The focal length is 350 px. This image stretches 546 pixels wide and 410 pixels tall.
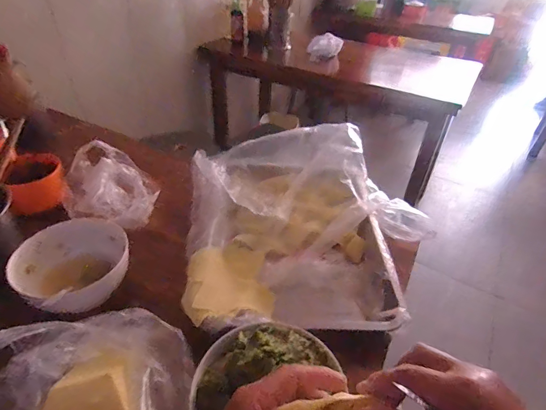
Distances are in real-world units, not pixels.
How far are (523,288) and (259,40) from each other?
1320 millimetres

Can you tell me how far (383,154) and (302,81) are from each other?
611 mm

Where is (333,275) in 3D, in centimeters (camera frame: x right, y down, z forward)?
(9.1, 10.6, 53.0)

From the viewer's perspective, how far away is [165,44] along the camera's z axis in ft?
3.873

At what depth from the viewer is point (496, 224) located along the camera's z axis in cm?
134.6

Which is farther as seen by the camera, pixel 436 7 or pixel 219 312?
pixel 436 7

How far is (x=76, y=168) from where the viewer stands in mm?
610

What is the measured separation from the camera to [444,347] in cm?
100.1

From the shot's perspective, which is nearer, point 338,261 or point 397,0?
point 338,261

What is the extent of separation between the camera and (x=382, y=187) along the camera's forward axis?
1957 mm

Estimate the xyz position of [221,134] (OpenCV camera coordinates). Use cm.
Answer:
(-22.0, -30.1, 150.1)

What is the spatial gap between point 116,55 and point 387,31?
1473 millimetres

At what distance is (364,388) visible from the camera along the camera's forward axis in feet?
0.830

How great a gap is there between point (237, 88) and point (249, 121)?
186 millimetres

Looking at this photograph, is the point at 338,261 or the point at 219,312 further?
the point at 338,261

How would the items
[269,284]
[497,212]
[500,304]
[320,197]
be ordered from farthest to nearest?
[497,212], [500,304], [320,197], [269,284]

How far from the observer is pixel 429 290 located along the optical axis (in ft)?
3.722

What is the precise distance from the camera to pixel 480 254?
1251mm

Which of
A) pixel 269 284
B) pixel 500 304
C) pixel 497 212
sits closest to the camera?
pixel 269 284

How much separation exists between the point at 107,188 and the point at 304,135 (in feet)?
1.221

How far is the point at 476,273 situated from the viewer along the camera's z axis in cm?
121.8

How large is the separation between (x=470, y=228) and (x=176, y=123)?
4.036 feet

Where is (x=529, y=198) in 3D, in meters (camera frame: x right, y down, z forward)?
(1.084, -0.027, 1.480)
